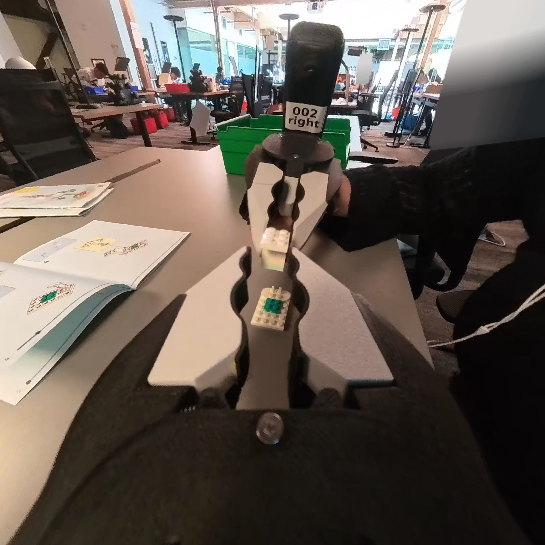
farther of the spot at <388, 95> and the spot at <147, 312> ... The spot at <388, 95>.
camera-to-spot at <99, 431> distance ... 5.3 centimeters.
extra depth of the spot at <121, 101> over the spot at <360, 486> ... 269.6 centimeters.
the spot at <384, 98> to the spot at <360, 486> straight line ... 473.2 centimeters.
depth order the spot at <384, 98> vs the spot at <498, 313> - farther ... The spot at <384, 98>.
